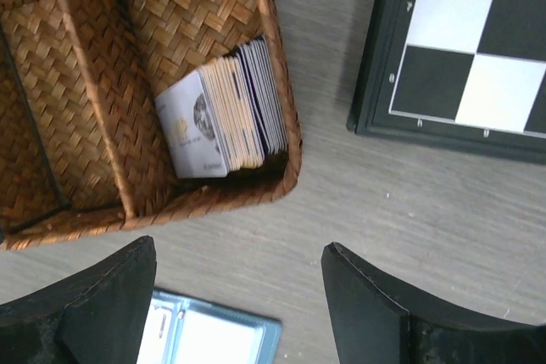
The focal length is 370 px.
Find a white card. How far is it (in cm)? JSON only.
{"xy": [181, 103], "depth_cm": 20.8}
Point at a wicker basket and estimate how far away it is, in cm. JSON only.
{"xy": [41, 72], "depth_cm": 26.1}
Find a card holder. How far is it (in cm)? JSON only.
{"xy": [209, 344], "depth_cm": 29.9}
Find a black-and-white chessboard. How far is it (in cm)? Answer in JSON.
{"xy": [481, 76], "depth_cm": 19.2}
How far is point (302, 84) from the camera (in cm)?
24.1
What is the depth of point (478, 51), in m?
0.19
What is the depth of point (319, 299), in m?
0.28
